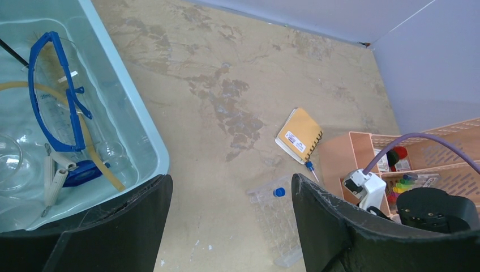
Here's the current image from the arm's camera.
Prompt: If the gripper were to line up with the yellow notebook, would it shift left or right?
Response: Right.

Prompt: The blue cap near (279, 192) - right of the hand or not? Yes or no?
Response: Yes.

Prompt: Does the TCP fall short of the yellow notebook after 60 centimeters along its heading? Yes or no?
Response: No.

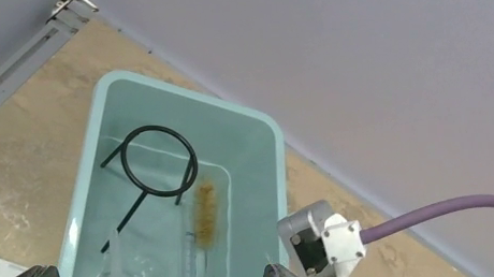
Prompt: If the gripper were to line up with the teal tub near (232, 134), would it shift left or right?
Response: Right.

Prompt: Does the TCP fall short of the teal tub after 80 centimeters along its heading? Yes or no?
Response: No.

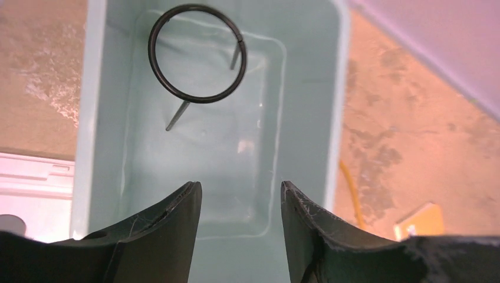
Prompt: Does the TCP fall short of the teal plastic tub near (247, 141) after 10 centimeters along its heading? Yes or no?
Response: Yes.

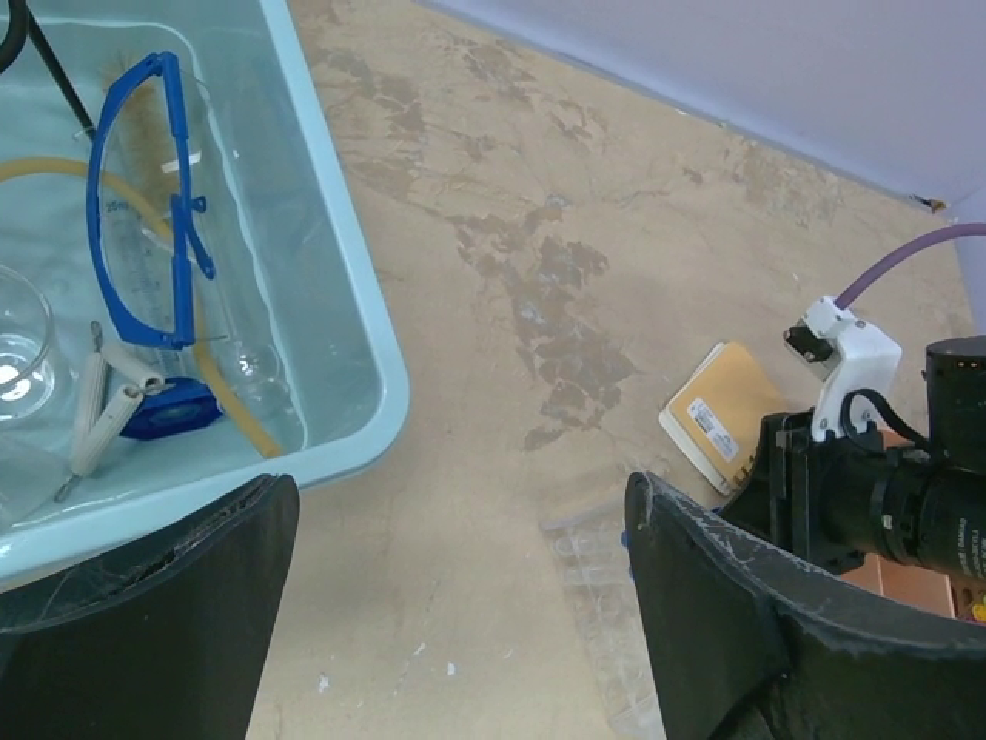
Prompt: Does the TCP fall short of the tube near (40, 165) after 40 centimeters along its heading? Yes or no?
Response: No.

